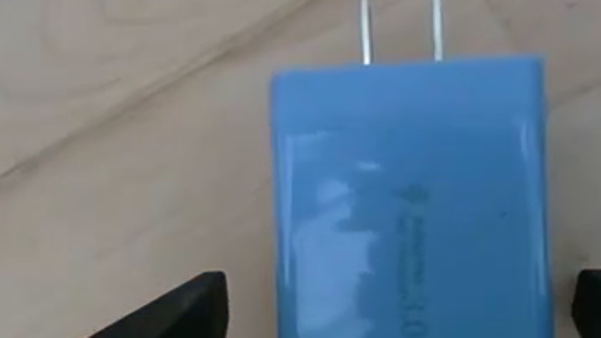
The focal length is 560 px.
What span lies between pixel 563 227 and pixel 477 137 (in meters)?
0.036

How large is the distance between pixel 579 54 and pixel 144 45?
0.094 meters

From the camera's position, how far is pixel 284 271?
94 millimetres

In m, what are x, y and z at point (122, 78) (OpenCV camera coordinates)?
(-0.040, -0.020, 0.132)

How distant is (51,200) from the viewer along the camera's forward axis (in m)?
0.133

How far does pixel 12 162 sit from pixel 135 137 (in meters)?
0.031

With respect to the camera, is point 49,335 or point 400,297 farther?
point 49,335

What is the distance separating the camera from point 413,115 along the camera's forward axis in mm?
90

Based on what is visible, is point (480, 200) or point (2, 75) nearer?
point (480, 200)

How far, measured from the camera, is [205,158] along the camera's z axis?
0.412 ft

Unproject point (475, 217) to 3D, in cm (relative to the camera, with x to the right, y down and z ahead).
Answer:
(2.8, 0.8, 8.7)

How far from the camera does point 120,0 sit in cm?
13.3

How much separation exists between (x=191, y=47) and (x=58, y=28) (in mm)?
33

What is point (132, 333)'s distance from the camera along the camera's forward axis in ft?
0.259

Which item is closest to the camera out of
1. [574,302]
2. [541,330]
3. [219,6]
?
[541,330]

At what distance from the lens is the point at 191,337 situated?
0.088 meters

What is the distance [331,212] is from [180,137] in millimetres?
49

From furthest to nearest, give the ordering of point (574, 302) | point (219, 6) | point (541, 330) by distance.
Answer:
point (219, 6) > point (574, 302) > point (541, 330)

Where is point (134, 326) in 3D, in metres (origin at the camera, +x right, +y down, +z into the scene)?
(-0.024, 0.023, 0.082)

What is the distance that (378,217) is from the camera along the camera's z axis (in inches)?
3.54

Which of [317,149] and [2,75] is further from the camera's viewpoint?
[2,75]

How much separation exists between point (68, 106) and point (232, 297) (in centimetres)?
5.8

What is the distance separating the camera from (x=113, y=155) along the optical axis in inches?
5.14
